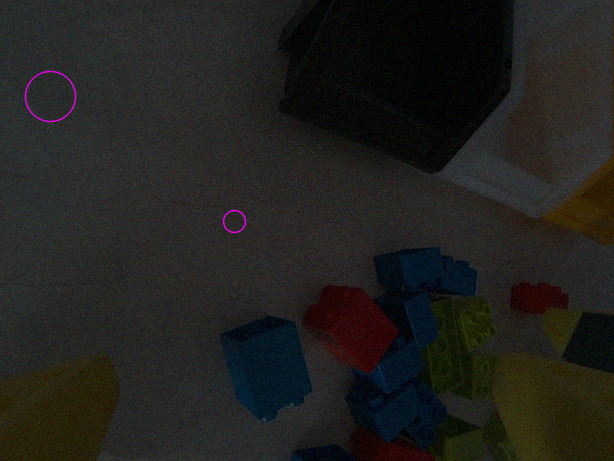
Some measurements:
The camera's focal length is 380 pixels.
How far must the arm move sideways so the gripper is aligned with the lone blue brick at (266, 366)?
Left: 17 mm.
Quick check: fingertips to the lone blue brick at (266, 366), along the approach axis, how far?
About 67 mm.
